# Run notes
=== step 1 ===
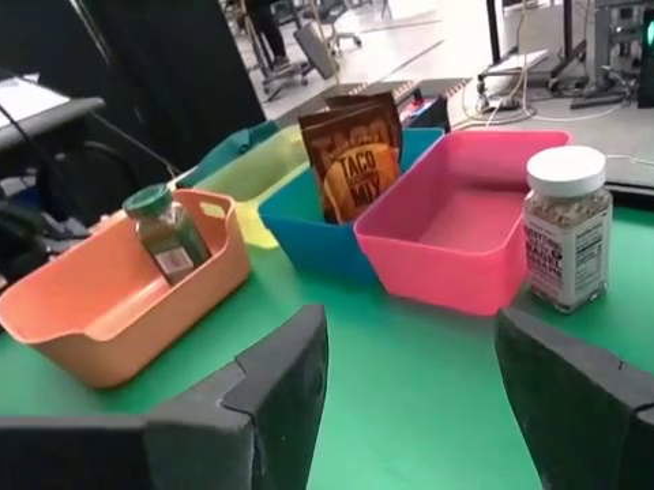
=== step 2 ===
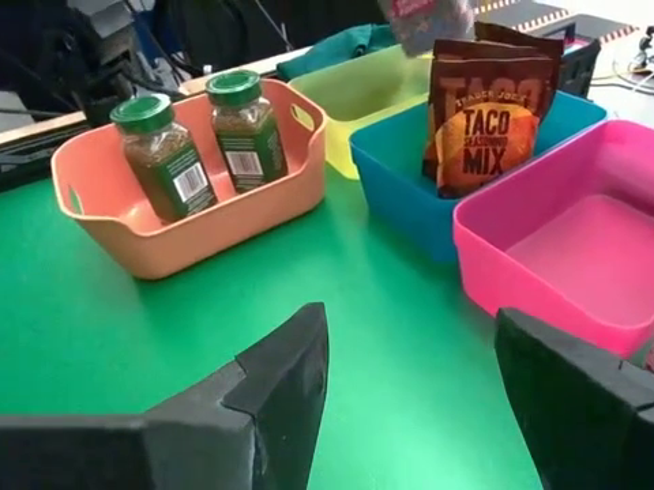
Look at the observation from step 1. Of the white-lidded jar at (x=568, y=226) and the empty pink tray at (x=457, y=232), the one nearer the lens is the white-lidded jar.
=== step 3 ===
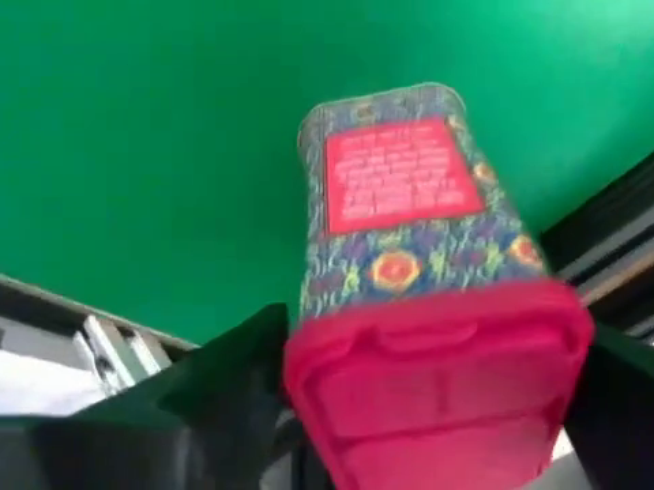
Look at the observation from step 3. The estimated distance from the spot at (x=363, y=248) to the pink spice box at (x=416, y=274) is 1.0 centimetres.
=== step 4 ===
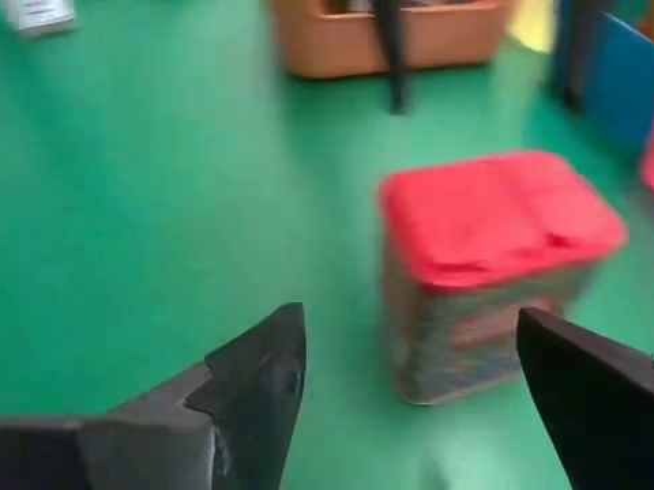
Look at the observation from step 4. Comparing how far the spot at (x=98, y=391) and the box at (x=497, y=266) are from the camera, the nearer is the box at (x=497, y=266).
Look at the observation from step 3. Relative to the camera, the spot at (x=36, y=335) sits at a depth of 17.4 centimetres.
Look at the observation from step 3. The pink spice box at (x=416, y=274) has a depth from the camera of 6.5 centimetres.
